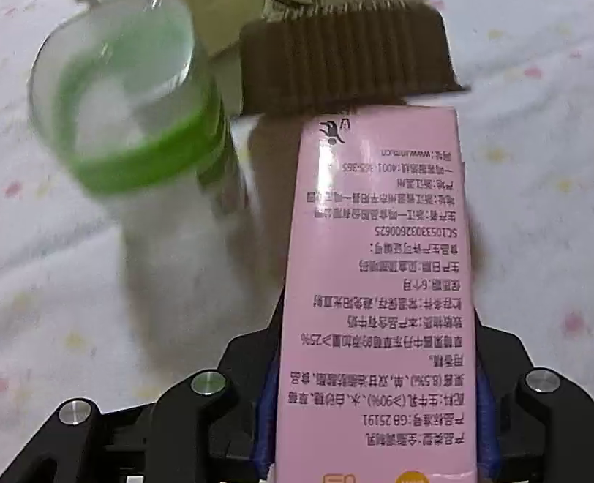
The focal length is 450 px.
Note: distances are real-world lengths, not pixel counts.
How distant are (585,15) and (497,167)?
13.3 centimetres

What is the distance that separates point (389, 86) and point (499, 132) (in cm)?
8.4

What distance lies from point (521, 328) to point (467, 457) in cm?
8.0

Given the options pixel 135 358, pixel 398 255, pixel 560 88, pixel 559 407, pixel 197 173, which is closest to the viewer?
pixel 559 407

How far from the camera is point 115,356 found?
141mm

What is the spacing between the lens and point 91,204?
16.4 centimetres

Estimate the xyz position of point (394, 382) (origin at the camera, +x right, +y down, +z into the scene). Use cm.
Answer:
(1.7, 2.6, 7.7)

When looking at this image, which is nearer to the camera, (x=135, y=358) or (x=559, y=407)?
(x=559, y=407)

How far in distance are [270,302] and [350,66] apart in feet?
0.26

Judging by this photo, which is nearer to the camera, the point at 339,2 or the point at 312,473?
the point at 312,473

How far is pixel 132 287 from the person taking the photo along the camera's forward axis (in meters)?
0.15

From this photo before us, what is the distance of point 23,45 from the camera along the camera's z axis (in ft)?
0.68

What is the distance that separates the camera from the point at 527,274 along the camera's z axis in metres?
0.14

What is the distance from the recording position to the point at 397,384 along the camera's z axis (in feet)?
0.25

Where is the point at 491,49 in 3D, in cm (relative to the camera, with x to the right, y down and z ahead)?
(8.9, -8.9, 18.1)

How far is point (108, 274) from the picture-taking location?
15.2 centimetres

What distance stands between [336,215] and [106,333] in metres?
0.10

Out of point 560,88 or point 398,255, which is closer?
point 398,255

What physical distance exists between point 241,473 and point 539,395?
0.05 meters

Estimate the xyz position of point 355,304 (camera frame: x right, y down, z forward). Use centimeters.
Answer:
(1.1, 1.2, 8.5)

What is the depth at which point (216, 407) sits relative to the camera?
0.08 metres

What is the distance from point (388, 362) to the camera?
0.260 ft

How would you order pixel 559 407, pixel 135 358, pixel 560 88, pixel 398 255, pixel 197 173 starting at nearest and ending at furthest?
pixel 559 407
pixel 398 255
pixel 197 173
pixel 135 358
pixel 560 88
